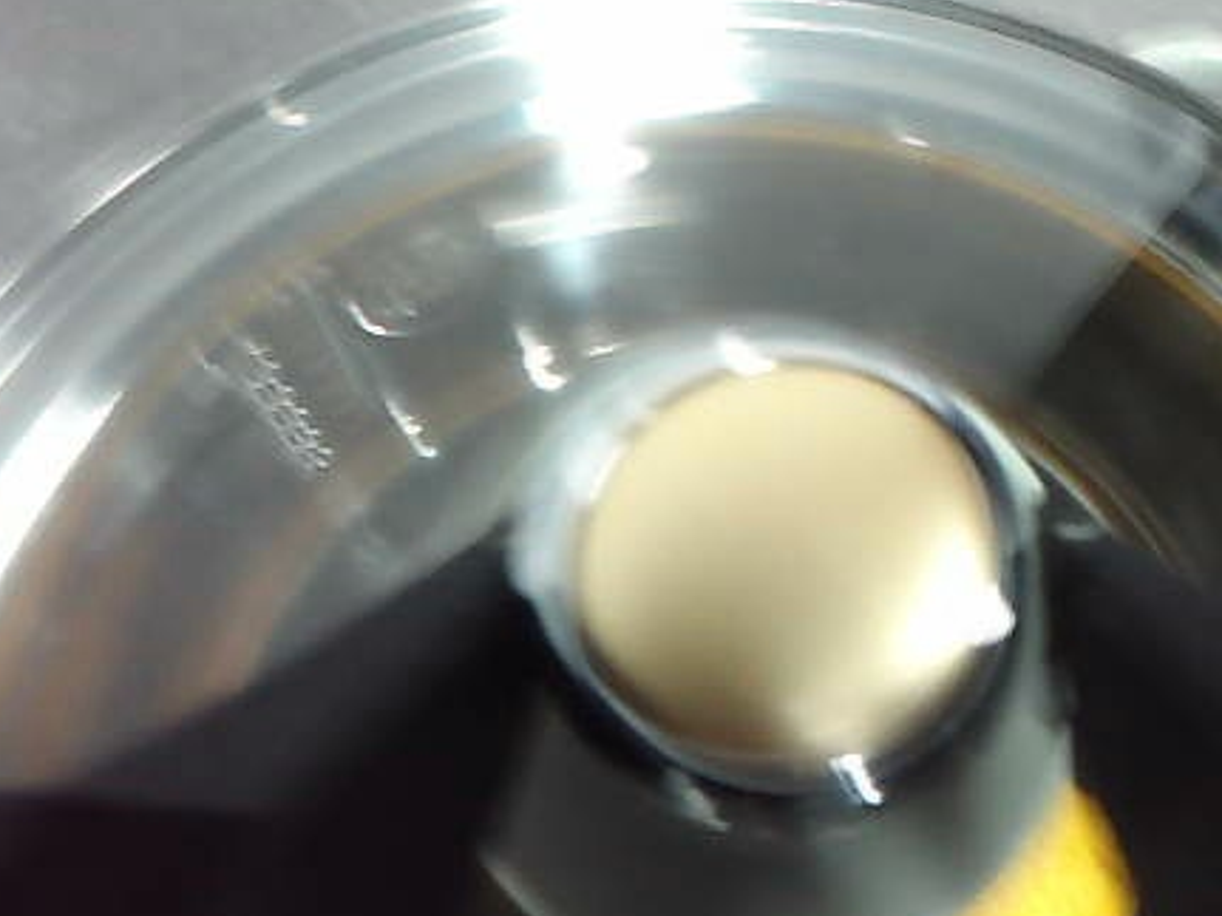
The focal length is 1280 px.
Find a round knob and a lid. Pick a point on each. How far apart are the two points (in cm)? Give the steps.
Round knob: at (786, 545), depth ≈ 11.8 cm
Lid: at (296, 370), depth ≈ 20.3 cm
Offset in the image plane ≈ 7.8 cm
Depth offset = 20.3 − 11.8 = 8.5 cm
Distance = √(offset in the image plane² + depth offset²) = √(7.8² + 8.5²) = 11.5 cm
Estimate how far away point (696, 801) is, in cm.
11.4
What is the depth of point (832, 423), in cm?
12.5
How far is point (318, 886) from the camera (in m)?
0.08
